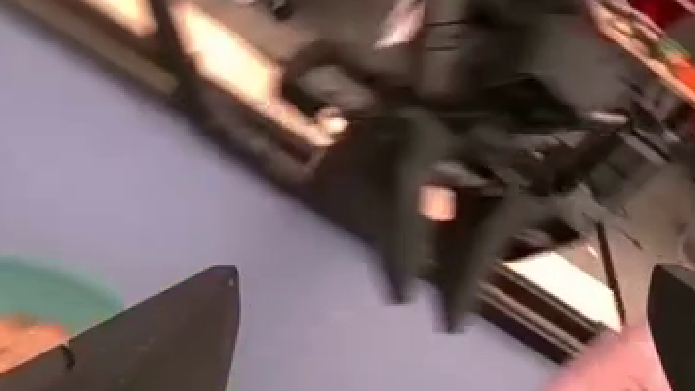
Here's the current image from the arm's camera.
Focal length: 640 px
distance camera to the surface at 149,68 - 53.8 centimetres
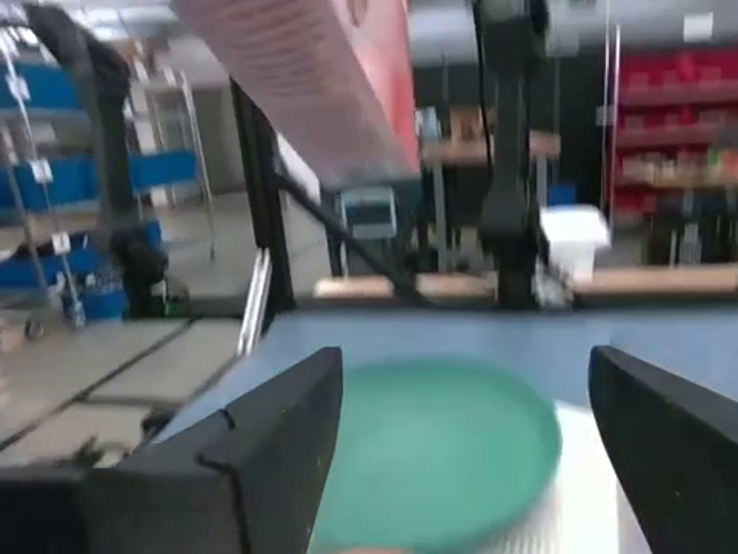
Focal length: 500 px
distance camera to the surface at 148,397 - 243.9 centimetres
